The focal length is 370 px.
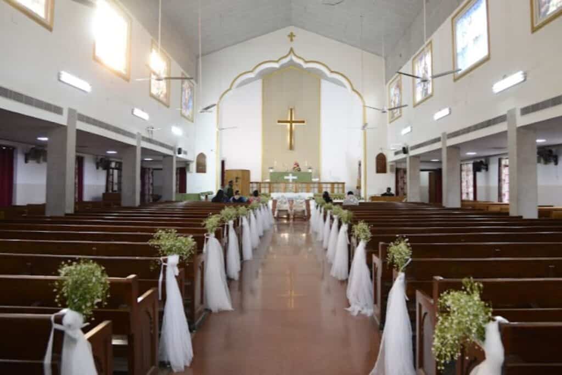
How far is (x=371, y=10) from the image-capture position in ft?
41.8

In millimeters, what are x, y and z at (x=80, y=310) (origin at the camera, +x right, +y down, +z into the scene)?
(-882, 542, 1612)

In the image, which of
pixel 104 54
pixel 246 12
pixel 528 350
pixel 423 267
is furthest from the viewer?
pixel 246 12

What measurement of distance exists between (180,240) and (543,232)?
4.27 meters

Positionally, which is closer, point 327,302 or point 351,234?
point 327,302

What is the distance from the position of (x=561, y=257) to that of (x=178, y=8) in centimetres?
1264

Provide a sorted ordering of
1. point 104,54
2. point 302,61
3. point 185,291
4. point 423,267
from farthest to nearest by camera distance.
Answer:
point 302,61, point 104,54, point 185,291, point 423,267

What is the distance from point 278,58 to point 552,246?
51.2 feet

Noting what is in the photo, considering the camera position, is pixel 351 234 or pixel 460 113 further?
pixel 460 113

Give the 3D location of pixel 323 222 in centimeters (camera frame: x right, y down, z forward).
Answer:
(104, 86, 894)

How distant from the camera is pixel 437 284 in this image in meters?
2.10

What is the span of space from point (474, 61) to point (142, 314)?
9.48 metres

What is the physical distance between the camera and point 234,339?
3.21 m

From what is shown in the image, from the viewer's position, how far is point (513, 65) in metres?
7.26

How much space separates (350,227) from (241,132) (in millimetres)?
15104

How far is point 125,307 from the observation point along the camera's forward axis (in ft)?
8.46

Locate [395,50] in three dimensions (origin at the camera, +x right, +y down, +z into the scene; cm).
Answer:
(474, -566, 1513)

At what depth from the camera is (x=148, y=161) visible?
621 inches

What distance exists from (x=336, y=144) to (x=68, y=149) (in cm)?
1457

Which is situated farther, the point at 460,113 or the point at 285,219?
the point at 285,219

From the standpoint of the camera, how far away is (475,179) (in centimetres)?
1515

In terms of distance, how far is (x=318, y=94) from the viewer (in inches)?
789

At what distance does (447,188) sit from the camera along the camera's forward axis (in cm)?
1077
